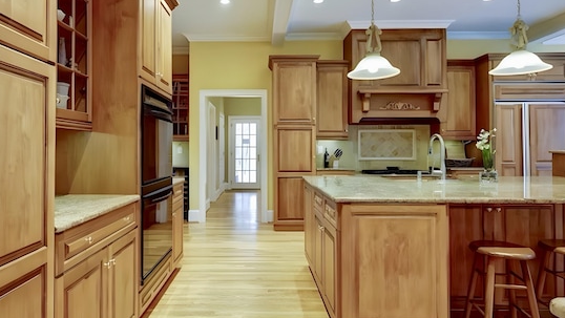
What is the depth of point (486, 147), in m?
2.760
